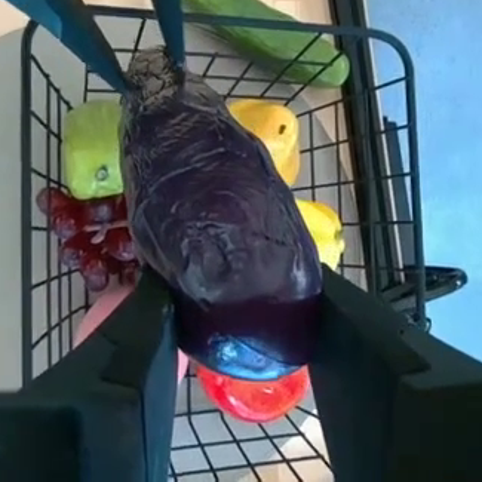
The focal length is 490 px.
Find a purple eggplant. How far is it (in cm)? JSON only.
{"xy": [223, 239], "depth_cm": 9.5}
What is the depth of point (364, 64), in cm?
40.5
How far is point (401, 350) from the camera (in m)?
0.07
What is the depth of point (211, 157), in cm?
11.1
